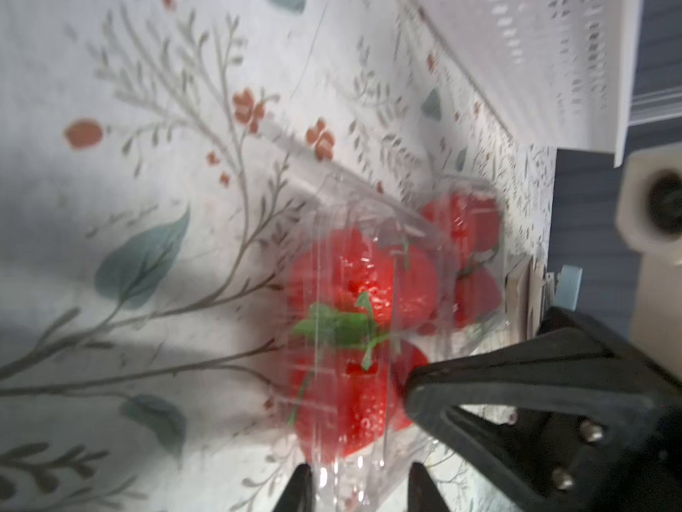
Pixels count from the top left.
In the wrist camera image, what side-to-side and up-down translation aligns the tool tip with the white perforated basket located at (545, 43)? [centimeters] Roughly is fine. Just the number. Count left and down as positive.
[-11, -12]
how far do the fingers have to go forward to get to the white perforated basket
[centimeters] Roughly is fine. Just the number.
18
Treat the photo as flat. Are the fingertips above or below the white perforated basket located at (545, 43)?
below
